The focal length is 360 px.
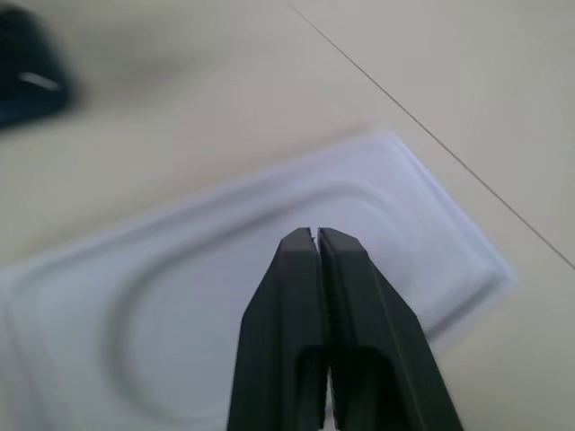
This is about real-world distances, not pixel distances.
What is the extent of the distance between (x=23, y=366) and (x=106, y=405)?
29 millimetres

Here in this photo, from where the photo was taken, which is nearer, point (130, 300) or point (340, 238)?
point (340, 238)

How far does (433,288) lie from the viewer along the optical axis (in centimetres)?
15.0

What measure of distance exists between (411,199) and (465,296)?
1.99 inches

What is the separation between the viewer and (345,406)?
0.063 m

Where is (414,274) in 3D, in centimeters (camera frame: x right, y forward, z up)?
(5.7, 15.2, -2.6)

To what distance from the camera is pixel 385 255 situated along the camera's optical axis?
0.154m

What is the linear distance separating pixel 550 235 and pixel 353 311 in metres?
0.172

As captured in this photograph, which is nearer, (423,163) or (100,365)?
(100,365)

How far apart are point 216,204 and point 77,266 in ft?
0.187

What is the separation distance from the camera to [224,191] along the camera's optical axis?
15.5cm

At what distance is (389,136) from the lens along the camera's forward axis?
7.72 inches

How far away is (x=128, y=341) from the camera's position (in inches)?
4.53

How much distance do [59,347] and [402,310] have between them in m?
0.107

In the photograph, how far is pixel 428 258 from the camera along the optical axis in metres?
0.157

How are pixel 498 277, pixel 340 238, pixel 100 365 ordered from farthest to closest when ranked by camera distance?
pixel 498 277 → pixel 100 365 → pixel 340 238

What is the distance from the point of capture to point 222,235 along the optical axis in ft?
0.464

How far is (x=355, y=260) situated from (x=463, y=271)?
0.107m

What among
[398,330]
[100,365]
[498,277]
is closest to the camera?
[398,330]

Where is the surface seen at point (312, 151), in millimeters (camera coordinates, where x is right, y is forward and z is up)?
(15, 178, 32)

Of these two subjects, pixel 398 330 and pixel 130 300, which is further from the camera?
pixel 130 300

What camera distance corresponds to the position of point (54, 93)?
0.544 ft

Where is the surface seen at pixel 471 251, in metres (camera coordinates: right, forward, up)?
(0.088, 0.164, -0.017)
